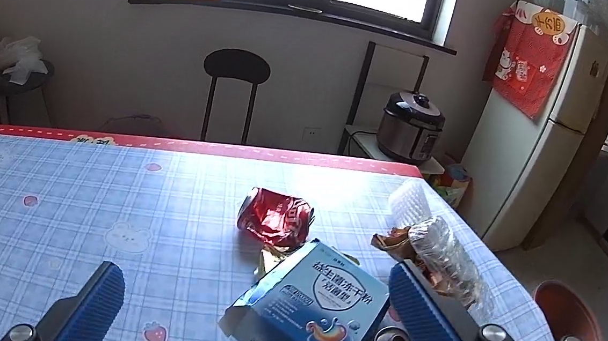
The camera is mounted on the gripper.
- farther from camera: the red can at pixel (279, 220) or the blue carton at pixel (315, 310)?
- the red can
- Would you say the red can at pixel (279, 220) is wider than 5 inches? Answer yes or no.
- no
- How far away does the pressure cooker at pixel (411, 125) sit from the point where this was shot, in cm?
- 123.4 centimetres
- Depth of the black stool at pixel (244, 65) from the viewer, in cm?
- 115.3 centimetres
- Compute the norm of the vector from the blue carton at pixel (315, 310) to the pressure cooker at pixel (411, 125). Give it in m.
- 1.120 metres
